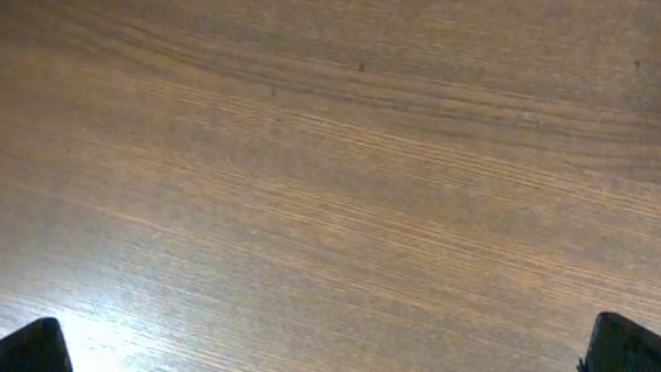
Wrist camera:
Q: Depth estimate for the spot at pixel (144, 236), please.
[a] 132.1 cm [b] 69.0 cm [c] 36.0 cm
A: [c] 36.0 cm
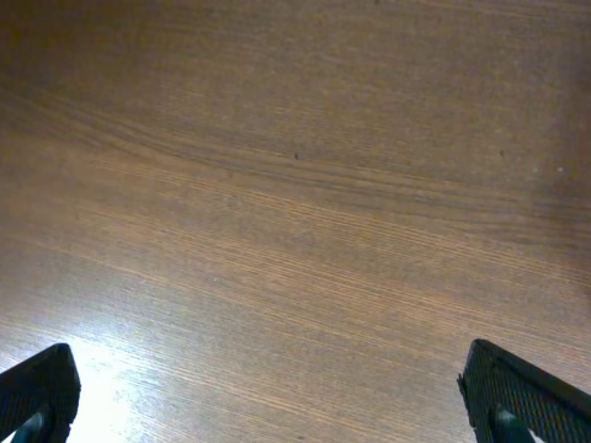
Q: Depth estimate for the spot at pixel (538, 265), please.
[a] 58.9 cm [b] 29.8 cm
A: [b] 29.8 cm
